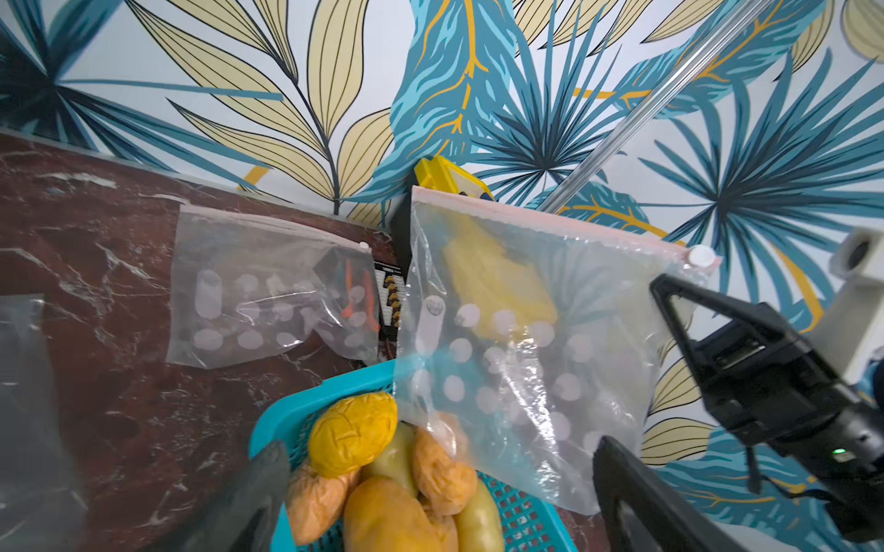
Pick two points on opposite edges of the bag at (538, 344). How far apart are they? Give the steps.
Real size ~ 23.3 cm
Edges: (509, 484), (566, 218)
Apparent size = sqrt((566 - 509)**2 + (484 - 218)**2) = 272 px
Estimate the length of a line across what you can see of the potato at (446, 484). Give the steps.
Real size ~ 6.1 cm
Edges: (414, 457), (467, 501)
Apparent size = sqrt((467 - 414)**2 + (501 - 457)**2) = 69 px
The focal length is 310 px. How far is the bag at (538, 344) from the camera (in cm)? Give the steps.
Depth = focal length * real size / apparent size = 310 * 23.3 / 272 = 26.6 cm
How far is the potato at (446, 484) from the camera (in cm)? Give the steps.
Depth = focal length * real size / apparent size = 310 * 6.1 / 69 = 27.4 cm
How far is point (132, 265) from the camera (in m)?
0.323
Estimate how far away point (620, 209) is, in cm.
75.1
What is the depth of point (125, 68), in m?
0.348
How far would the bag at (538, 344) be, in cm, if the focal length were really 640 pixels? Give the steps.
Depth = focal length * real size / apparent size = 640 * 23.3 / 272 = 54.8 cm
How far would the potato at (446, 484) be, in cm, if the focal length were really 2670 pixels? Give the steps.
Depth = focal length * real size / apparent size = 2670 * 6.1 / 69 = 236.0 cm
